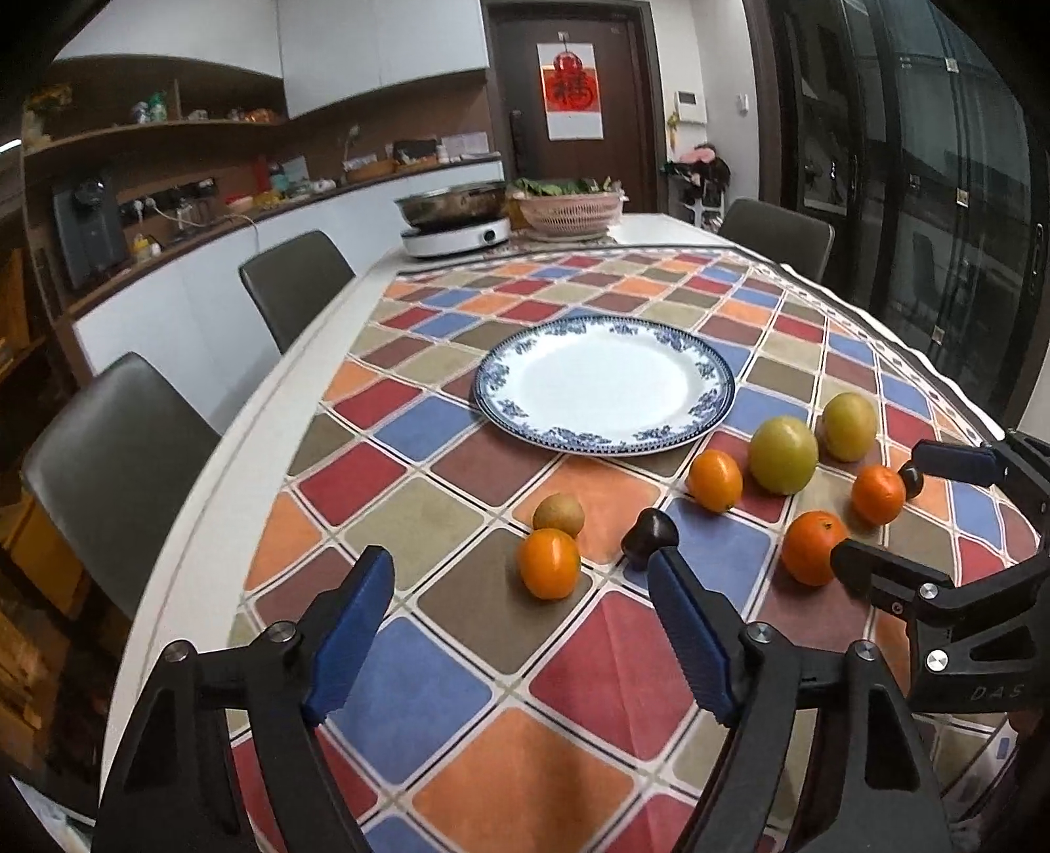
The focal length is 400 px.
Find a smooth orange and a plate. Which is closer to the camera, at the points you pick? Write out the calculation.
Smooth orange: pixel (548, 555), depth ≈ 18.3 cm
Plate: pixel (599, 383), depth ≈ 33.3 cm
Depths: 18.3 < 33.3
Closer to the camera: smooth orange
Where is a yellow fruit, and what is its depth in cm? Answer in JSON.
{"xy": [781, 451], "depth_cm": 20.2}
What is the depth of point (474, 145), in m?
1.689
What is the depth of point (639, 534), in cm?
18.9
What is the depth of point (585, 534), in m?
0.221
